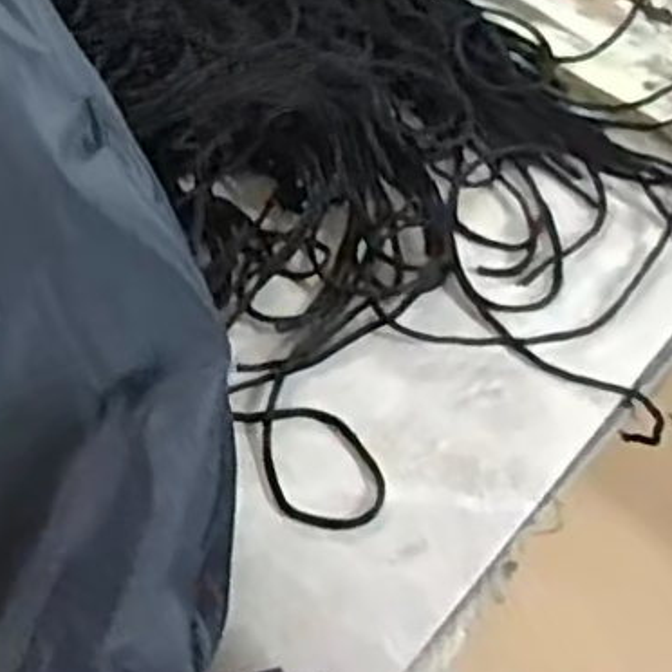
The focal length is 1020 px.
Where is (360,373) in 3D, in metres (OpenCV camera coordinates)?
(0.010, 0.016, 0.480)

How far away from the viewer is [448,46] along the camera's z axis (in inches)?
21.61

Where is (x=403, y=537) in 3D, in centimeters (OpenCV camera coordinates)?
(2.6, 8.3, 45.1)

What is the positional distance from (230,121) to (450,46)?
0.132 m

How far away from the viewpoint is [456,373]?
0.485m

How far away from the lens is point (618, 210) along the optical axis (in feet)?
1.753

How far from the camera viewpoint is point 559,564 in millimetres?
1191

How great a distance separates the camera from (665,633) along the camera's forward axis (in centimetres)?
117.1

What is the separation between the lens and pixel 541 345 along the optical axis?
0.498 metres

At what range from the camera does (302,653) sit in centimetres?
42.3

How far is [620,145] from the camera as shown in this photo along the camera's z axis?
0.546 metres

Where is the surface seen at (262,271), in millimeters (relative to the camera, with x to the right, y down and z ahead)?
(-37, -32, 504)

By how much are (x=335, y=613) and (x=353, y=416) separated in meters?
0.085

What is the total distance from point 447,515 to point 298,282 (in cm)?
12.7

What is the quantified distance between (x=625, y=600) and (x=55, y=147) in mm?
958

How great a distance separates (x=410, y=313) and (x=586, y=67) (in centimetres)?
18.2

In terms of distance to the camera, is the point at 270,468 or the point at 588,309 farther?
the point at 588,309

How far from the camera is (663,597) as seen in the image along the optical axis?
118.0cm

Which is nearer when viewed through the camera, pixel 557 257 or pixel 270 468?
pixel 270 468

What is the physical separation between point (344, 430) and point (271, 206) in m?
0.123
